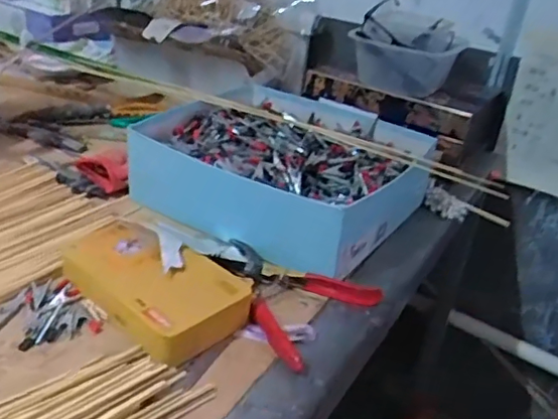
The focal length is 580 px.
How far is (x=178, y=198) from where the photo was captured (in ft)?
2.304

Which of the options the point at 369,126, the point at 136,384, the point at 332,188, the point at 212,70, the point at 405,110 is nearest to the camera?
the point at 136,384

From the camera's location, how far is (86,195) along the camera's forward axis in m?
0.735

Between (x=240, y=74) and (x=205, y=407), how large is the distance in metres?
0.691

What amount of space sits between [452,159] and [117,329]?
2.031 feet

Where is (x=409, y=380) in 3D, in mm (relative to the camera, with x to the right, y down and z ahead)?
(275, 359, 1229)

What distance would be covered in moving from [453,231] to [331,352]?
332 mm

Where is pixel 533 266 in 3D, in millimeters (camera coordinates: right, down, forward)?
(475, 106, 1091)

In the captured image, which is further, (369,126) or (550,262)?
(550,262)

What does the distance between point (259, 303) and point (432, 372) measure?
77.4 centimetres

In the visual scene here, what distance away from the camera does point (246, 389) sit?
0.503 metres

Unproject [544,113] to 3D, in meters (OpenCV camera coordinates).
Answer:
(0.459, -0.166, 1.010)

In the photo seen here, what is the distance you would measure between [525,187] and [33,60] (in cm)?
93.1

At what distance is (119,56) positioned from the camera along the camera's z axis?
1.134m

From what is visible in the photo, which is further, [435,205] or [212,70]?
[212,70]

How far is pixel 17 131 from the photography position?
887 millimetres

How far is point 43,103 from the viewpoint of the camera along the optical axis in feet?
3.419

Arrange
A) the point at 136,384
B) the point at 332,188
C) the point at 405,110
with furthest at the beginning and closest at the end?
the point at 405,110, the point at 332,188, the point at 136,384

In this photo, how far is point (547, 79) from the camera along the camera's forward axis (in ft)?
3.248

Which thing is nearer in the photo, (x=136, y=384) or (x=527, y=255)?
(x=136, y=384)

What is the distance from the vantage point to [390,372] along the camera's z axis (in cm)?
123.1

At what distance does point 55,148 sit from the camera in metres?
0.852

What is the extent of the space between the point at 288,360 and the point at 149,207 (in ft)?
1.009
